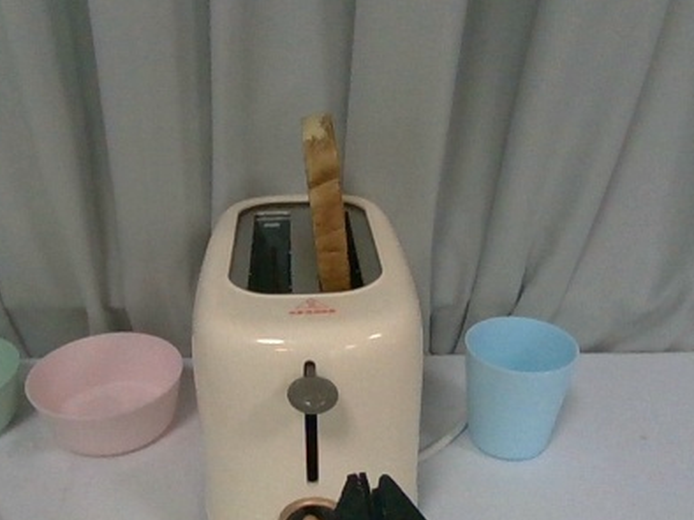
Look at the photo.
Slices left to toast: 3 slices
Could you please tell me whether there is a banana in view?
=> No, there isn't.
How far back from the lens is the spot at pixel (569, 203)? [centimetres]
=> 54.2
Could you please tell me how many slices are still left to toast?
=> There are 3 slices left to toast.
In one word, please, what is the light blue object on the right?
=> Cup
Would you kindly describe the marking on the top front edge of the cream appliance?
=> It has a small red printed marking.
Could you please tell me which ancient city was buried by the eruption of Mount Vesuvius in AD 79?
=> Pompeii was buried by the eruption of Mount Vesuvius in AD 79.
